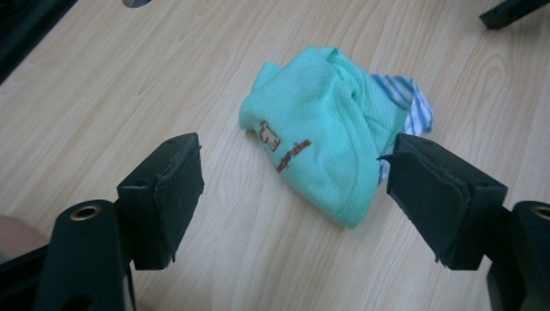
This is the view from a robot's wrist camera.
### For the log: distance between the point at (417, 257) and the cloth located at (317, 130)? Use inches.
4.4

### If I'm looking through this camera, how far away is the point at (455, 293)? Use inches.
7.2

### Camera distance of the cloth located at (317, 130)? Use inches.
7.9

